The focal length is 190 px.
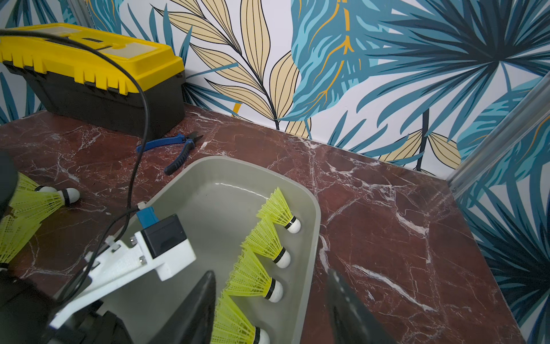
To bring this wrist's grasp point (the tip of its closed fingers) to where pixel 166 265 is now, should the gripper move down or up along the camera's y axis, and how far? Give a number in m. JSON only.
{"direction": "down", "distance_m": 0.025}

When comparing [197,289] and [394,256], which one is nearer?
[197,289]

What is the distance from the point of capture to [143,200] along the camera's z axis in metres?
0.374

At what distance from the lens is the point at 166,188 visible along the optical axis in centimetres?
32.1

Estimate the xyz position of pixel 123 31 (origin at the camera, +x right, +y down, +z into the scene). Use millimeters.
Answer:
(-464, -409, 610)

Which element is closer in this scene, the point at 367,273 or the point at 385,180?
the point at 367,273

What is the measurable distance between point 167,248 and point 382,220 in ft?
1.336

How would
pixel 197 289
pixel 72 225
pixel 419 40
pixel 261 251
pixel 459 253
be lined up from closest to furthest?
pixel 197 289, pixel 261 251, pixel 72 225, pixel 459 253, pixel 419 40

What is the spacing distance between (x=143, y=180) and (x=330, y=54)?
513mm

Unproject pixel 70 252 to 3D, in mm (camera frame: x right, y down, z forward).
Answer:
(-305, 118, 294)

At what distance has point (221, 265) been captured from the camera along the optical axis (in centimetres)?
30.5

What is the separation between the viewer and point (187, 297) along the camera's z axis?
76 mm

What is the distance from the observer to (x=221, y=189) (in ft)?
1.342

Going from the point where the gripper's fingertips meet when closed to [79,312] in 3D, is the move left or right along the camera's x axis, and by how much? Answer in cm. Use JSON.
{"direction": "left", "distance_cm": 13.5}

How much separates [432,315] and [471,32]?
1.640 feet

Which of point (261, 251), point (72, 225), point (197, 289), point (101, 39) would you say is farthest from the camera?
point (101, 39)

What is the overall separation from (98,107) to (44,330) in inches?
19.30

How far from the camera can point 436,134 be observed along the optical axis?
509mm

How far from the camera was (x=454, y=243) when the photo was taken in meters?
0.389

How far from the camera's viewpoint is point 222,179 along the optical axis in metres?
0.413

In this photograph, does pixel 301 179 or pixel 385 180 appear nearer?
pixel 301 179

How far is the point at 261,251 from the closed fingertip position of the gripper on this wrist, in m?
0.215

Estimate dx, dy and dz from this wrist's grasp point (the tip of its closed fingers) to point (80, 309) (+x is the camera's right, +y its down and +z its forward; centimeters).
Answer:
(-13.6, 4.3, 4.3)

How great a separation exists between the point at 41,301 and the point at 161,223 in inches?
3.20

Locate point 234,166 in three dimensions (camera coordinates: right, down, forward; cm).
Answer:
(-7.3, -0.6, 39.3)

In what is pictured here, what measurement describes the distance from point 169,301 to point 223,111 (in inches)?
21.07

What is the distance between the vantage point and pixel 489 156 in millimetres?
470
